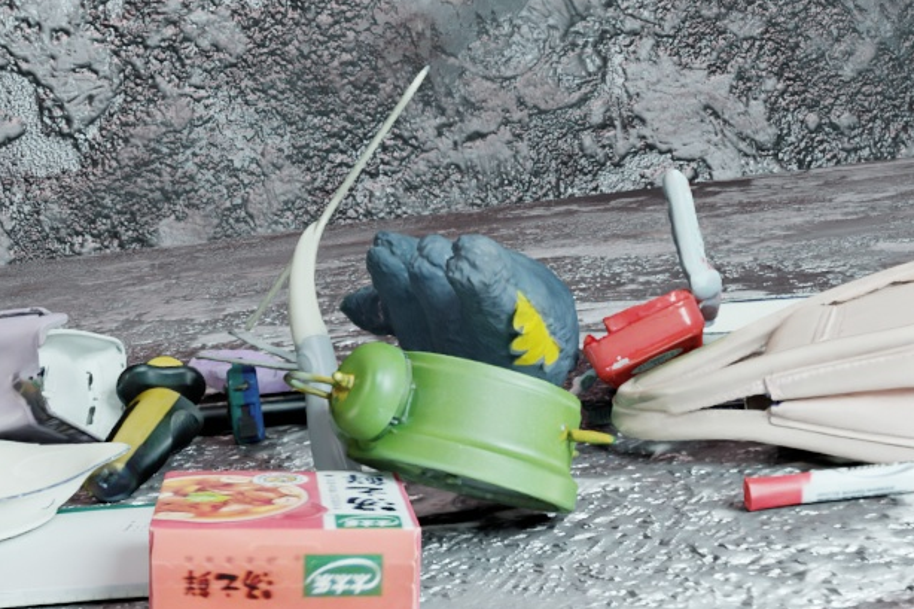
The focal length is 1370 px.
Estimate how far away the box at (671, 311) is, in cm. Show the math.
Opposite edges: (690, 188), (598, 378)
True size ≈ 13.8 cm
Apparent size = √((690 − 598)² + (378 − 188)²) = 211 px
Distance from the camera = focal length × true size / apparent size = 1370 × 13.8 / 211 = 89.6 cm
